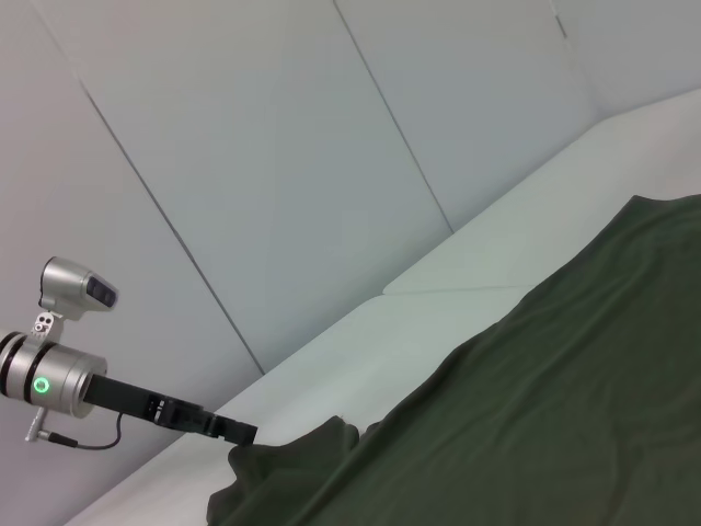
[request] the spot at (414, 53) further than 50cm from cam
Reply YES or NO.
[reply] YES
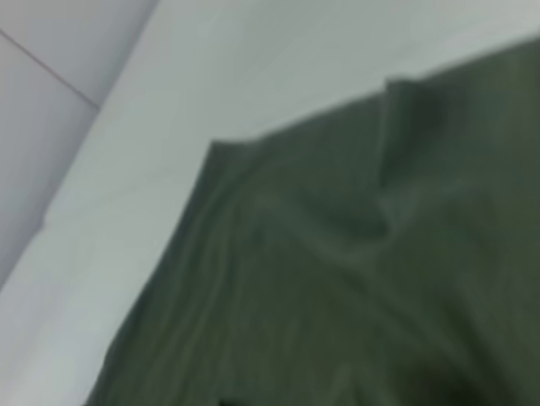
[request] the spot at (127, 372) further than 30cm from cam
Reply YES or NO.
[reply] YES
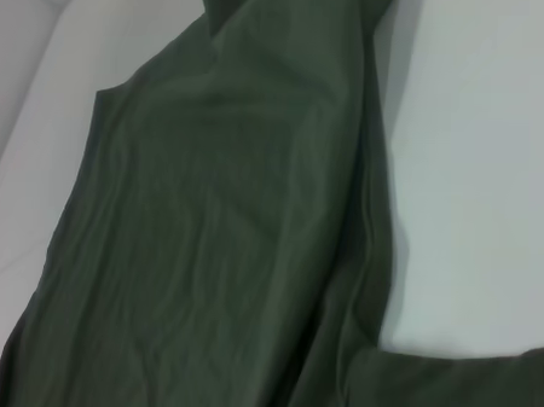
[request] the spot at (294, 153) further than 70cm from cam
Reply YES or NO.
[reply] NO
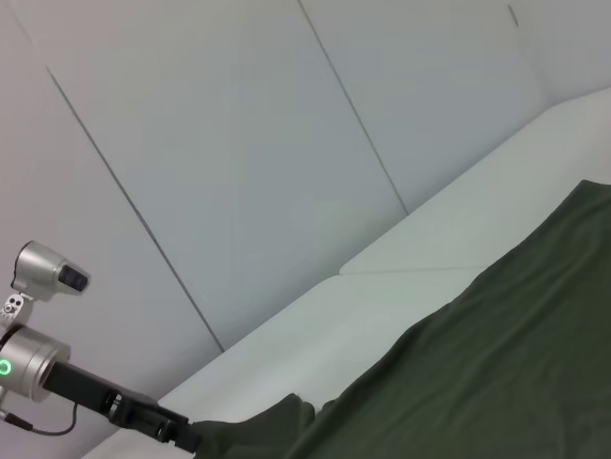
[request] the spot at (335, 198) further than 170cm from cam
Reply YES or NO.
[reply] NO
